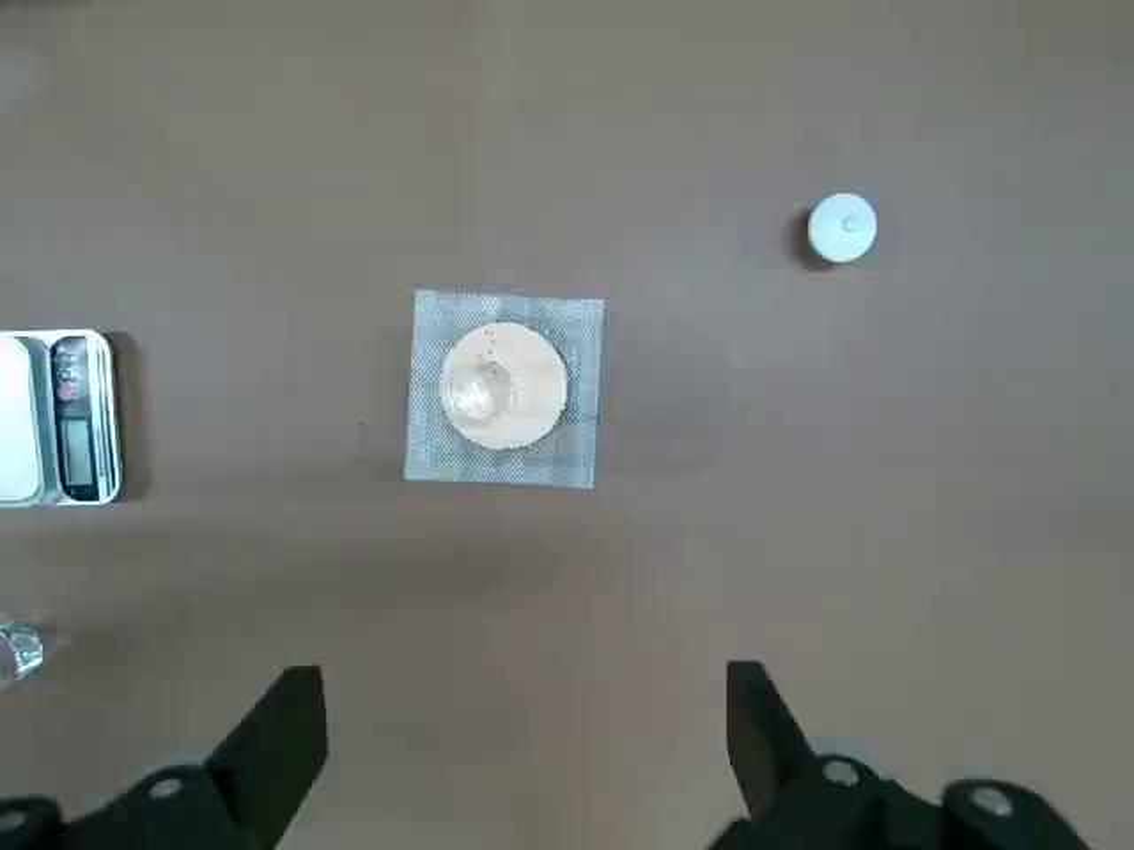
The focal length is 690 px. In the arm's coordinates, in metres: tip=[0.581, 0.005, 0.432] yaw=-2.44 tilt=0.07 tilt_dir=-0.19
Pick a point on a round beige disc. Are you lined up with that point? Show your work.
Round beige disc: at (502, 388)
Where the gripper would land: (579, 482)
Offset right in the image ≈ -0.049 m
Offset up in the image ≈ 0.063 m
Image right, in the arm's axes = (cos(yaw), sin(yaw)) = (cos(-2.44), sin(-2.44)) = (-0.764, -0.645)
Image up, in the arm's axes = (-sin(yaw), cos(yaw)) = (0.645, -0.764)
Move = offset right × image right + offset up × image up = -0.049 × (-0.764, -0.645) + 0.063 × (0.645, -0.764) = (0.078, -0.017) m
New position = tip + move = (0.581, 0.005) + (0.078, -0.017) = (0.659, -0.012) m
Distance to move = √(0.078² + (-0.017)²) = 0.080 m
Lined up (within 0.02 m)? 0.080 ≥ 0.02, so no
